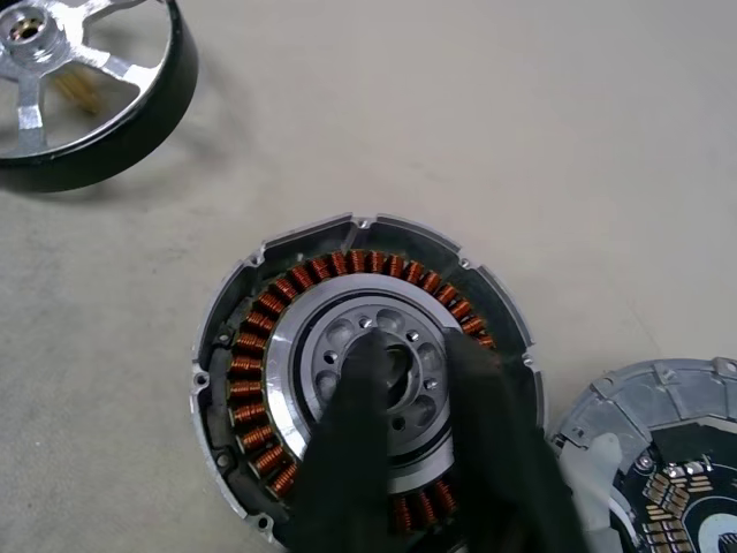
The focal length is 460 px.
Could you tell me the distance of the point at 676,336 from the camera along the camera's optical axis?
161mm

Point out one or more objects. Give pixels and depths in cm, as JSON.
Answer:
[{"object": "motor housing", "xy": [236, 381], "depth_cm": 10.7}, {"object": "lid", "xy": [663, 455], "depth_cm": 11.6}]

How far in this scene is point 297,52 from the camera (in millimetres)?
182

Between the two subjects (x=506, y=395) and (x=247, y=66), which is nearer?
(x=506, y=395)

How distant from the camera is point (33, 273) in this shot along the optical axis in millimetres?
127

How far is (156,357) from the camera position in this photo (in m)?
0.125

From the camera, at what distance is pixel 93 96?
0.485ft

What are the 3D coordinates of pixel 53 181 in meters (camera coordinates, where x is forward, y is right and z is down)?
(0.126, -0.087, -0.026)

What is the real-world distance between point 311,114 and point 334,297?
9.0 centimetres

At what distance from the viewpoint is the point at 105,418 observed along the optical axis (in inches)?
4.52

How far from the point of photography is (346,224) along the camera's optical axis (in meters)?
0.127

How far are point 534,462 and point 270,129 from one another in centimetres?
14.4

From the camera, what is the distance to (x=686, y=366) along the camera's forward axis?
126 millimetres

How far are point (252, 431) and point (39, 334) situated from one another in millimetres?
67

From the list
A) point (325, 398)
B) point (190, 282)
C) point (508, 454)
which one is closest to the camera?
point (508, 454)

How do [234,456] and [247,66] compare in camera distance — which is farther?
[247,66]

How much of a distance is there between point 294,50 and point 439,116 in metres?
0.064

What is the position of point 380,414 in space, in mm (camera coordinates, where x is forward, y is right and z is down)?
(69, 3, 21)
